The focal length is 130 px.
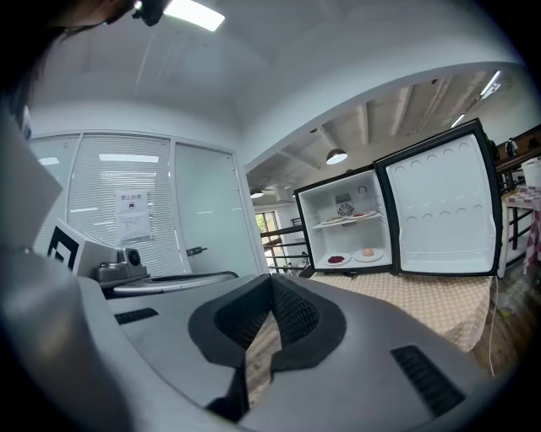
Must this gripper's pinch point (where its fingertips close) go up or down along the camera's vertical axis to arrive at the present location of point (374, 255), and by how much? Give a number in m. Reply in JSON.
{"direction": "down", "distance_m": 0.163}

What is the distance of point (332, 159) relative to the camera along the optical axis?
2715 millimetres

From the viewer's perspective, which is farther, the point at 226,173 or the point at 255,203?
the point at 255,203

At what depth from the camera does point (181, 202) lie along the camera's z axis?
121.5 centimetres

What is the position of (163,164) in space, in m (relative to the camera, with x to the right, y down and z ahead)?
(-1.195, -0.519, 1.124)

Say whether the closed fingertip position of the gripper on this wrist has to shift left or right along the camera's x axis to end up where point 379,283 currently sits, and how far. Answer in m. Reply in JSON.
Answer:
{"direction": "right", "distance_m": 0.450}

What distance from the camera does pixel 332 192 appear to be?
738 millimetres

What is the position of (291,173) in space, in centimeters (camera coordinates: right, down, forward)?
(80.0, -157.4, 508.5)

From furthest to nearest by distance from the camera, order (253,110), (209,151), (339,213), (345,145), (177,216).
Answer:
(345,145), (253,110), (209,151), (177,216), (339,213)

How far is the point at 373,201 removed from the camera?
598 mm

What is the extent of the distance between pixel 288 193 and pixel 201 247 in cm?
455.7

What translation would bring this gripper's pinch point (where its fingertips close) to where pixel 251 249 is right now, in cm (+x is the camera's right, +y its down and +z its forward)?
(-28.4, 49.1, 168.8)

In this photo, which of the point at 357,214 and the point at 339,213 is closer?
the point at 357,214

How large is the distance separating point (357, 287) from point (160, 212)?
1611 millimetres

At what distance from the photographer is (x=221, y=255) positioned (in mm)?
1431

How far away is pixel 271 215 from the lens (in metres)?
4.998

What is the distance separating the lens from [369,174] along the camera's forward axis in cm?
45.6

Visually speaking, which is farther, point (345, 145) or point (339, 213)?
point (345, 145)

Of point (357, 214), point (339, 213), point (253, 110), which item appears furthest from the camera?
point (253, 110)

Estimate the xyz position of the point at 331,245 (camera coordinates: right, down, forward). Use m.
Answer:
(0.388, 0.216, 0.768)

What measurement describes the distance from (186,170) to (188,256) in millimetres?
986

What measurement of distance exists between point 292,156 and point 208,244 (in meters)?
3.856

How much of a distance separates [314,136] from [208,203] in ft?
12.131

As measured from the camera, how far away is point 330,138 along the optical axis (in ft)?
11.733

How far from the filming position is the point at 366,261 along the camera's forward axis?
50.1 centimetres

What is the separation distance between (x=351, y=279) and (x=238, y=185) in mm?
1815

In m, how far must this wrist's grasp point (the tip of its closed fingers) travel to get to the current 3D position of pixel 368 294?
0.518
